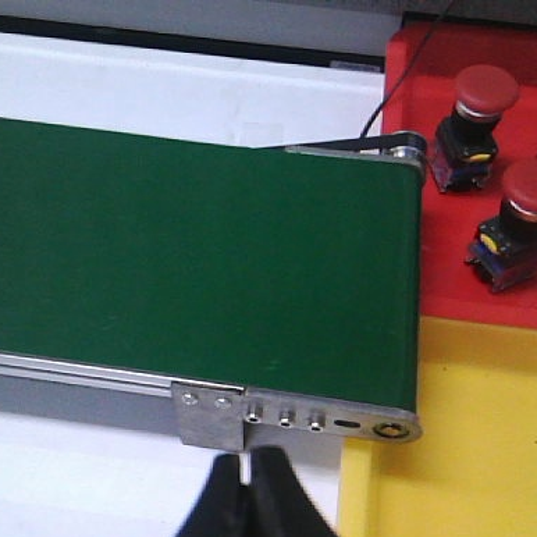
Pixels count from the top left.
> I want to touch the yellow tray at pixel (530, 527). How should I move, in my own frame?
right 5.4 in, down 5.8 in, forward 7.4 in
